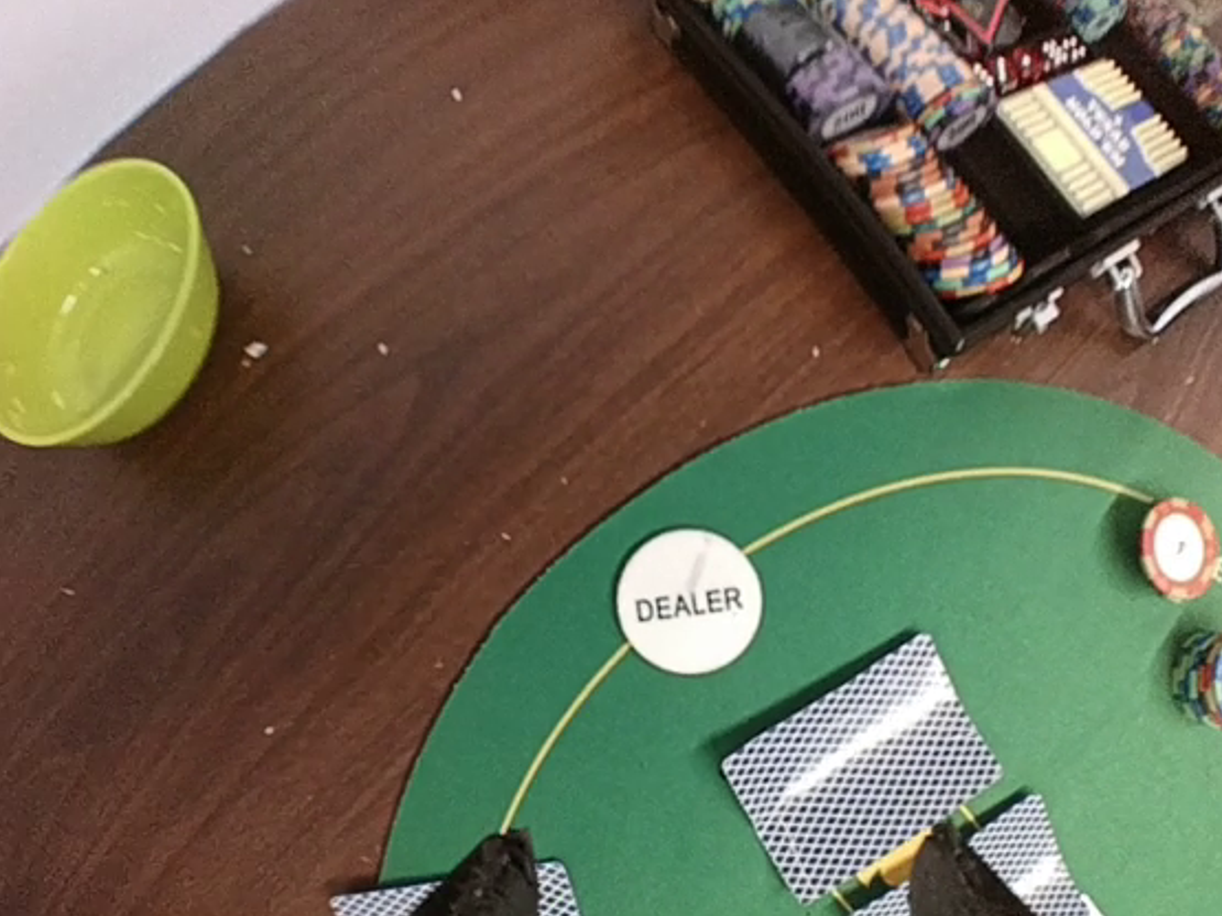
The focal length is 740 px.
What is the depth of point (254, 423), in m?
0.239
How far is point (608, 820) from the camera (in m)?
0.226
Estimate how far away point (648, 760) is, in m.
0.231
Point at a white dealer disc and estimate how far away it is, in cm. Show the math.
Location: (688, 586)
Edge pixels: (689, 529), (689, 674)
Apparent span = 674 - 529 = 145 px
Real span ≈ 4.8 cm
Distance from the camera = focal length × real span / apparent span = 740 × 4.8 / 145 = 24.5 cm
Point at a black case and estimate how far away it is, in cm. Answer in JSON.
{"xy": [1064, 245], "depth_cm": 26.3}
